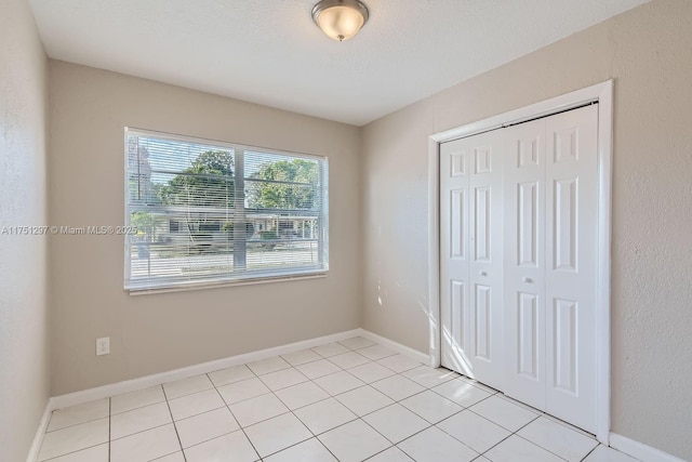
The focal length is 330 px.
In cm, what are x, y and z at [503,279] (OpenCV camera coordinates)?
(121, 37, 253)

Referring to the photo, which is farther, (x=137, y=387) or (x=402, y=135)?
(x=402, y=135)

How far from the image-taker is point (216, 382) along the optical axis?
108 inches

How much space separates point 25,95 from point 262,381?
2431 mm

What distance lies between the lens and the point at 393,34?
6.77 ft

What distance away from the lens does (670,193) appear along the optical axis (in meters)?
1.73

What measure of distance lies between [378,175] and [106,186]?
2.49 metres

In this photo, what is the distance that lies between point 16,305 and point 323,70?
2.34 metres

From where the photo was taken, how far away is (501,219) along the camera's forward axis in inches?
99.7

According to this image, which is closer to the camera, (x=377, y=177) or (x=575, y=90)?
(x=575, y=90)

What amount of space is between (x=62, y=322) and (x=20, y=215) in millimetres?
1103

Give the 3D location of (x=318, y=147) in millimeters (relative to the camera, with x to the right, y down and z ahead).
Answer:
(-303, -915, 3625)

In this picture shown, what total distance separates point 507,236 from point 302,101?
219cm

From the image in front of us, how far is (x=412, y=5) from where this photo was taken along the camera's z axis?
5.93ft

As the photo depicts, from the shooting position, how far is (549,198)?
2.23 m

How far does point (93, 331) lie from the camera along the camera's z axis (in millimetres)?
2473

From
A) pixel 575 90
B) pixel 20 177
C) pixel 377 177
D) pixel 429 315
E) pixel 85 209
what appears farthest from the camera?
pixel 377 177

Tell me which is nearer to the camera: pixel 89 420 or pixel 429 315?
pixel 89 420

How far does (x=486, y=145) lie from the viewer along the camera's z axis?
2.63 meters

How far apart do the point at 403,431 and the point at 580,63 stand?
2.55 meters

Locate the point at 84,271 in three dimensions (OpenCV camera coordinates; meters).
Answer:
(-1.94, 0.30, 2.45)

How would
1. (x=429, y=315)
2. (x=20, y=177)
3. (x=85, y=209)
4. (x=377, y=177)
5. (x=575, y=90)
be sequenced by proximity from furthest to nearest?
(x=377, y=177) > (x=429, y=315) > (x=85, y=209) > (x=575, y=90) > (x=20, y=177)

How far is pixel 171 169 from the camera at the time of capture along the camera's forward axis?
110 inches
